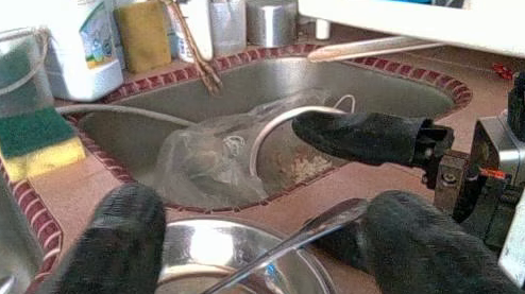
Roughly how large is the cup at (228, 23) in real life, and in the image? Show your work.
True span ≈ 7.5 cm
Opposite edges: (226, 2), (231, 53)
Apparent span = sqrt((231 - 226)^2 + (53 - 2)^2) = 51 px
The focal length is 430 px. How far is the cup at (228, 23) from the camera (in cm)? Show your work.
Depth = focal length * true span / apparent span = 430 * 7.5 / 51 = 63.2 cm
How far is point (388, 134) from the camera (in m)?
0.191
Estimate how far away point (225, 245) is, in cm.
24.9
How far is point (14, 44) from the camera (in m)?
0.444
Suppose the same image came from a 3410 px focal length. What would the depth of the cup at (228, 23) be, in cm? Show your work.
Depth = focal length * true span / apparent span = 3410 * 7.5 / 51 = 501.5 cm
